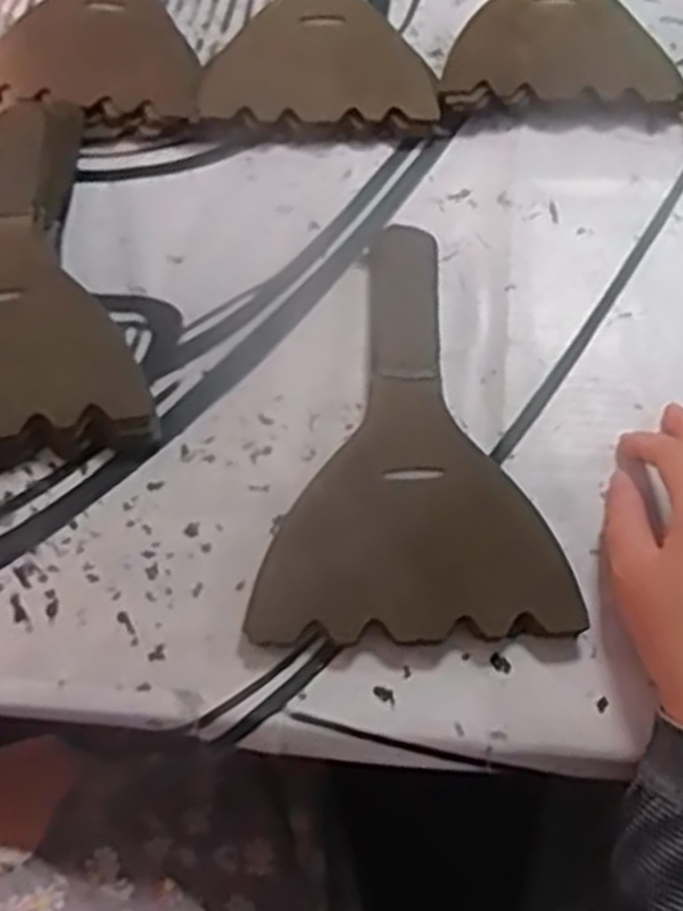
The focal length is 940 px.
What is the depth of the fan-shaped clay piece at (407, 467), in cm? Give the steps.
Opposite edges: (415, 227), (415, 645)
Real size ≈ 21.3 cm
Size in pixels = 645 - 227 = 418 px
Distance from the camera = focal length × real size / size in pixels = 940 × 21.3 / 418 = 47.9 cm
